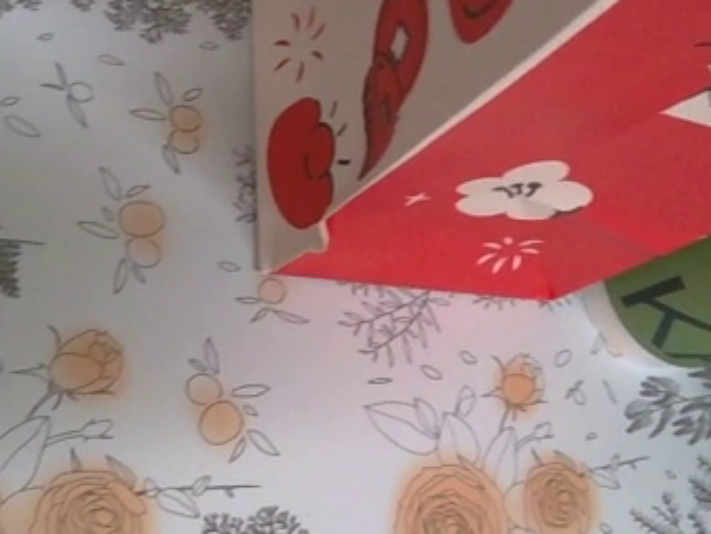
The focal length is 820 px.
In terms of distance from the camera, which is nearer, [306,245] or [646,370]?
[306,245]

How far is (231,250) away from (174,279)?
0.020m

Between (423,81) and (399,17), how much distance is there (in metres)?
0.021

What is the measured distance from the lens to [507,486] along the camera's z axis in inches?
10.22

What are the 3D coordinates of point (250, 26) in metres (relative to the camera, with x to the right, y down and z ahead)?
(-0.035, -0.080, 0.272)

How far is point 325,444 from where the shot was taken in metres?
0.235

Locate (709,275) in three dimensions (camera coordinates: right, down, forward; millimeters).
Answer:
(104, 3, 248)

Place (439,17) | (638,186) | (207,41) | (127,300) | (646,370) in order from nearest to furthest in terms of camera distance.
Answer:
1. (439,17)
2. (638,186)
3. (127,300)
4. (207,41)
5. (646,370)

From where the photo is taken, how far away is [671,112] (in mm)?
160

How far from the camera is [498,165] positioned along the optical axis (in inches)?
7.10

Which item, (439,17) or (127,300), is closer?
(439,17)

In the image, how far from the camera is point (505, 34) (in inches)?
5.27

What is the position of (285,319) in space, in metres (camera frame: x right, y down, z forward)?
(-0.021, 0.016, 0.242)

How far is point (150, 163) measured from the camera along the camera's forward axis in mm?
238

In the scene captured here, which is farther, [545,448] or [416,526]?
[545,448]

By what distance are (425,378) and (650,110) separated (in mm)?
124

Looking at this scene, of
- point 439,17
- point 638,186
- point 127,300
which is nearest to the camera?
point 439,17

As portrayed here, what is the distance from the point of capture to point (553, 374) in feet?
0.931

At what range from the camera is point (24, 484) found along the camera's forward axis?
19.4 centimetres

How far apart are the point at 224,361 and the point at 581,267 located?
0.109m

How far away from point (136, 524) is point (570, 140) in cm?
13.8

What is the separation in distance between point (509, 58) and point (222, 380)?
0.427 ft

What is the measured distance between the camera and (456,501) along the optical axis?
9.81 inches
